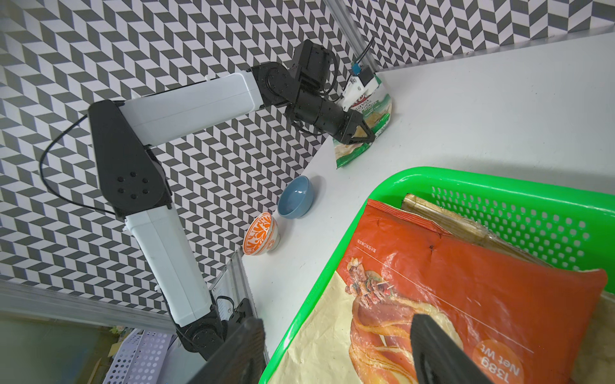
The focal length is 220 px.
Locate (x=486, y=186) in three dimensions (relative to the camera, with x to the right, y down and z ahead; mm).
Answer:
(166, -11, 213)

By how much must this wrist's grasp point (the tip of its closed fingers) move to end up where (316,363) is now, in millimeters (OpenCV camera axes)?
(-7, 106, 124)

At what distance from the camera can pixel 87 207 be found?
49.5 cm

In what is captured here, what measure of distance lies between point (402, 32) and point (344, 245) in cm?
54.6

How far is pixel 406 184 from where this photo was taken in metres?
0.282

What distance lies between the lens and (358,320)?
21.5cm

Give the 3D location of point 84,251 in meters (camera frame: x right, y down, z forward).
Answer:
(-0.572, 0.120, 0.525)

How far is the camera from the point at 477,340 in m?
0.146

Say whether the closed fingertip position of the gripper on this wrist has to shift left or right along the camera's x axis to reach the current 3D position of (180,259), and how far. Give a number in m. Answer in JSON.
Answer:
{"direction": "left", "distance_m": 0.225}

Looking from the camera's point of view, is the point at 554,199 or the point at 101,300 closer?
the point at 554,199

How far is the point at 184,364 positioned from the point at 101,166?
552 millimetres

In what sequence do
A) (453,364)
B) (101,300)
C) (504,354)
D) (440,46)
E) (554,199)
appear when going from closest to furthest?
(453,364), (504,354), (554,199), (440,46), (101,300)

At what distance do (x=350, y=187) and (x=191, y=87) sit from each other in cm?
33.5

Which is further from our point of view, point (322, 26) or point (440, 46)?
point (322, 26)

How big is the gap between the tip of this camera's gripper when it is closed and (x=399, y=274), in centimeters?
12.9

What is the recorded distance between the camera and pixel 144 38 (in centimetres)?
45.8

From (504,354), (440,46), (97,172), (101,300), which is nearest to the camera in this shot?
(504,354)

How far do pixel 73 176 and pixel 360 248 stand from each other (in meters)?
0.636

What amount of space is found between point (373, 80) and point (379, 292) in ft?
1.661

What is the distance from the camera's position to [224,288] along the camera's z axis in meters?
0.643

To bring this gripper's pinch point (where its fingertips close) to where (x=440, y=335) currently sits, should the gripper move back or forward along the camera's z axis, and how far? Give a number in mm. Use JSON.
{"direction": "back", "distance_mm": 19}

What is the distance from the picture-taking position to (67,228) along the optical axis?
0.493m

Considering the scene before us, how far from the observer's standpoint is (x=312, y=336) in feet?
0.775

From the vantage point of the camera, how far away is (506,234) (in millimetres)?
227

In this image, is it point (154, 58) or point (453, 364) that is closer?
point (453, 364)

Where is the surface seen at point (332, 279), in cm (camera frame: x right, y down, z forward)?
(1.7, 9.1, 26.0)

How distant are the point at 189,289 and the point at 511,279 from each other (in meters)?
0.420
